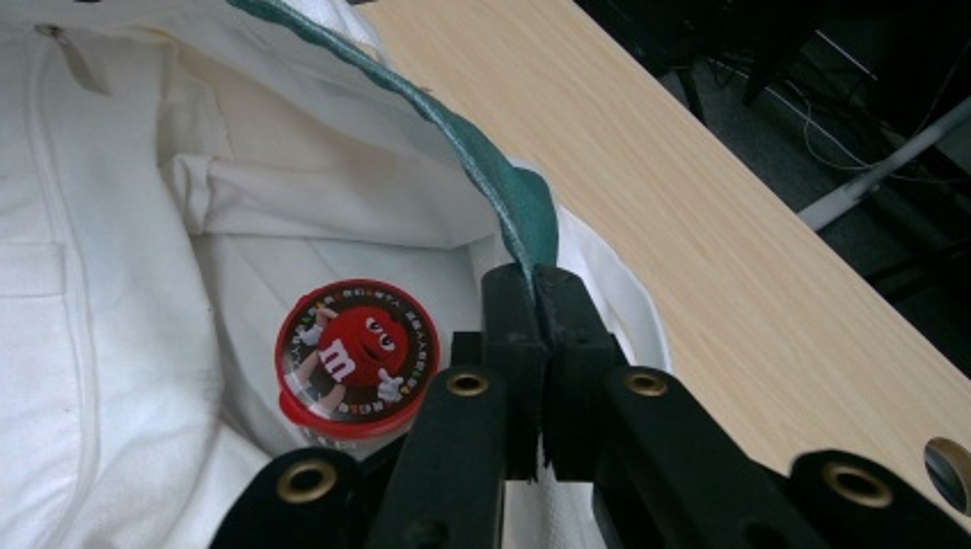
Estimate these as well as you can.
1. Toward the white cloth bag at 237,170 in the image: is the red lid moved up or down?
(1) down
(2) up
2
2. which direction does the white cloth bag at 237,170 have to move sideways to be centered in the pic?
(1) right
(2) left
1
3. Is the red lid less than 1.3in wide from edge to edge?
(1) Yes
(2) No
2
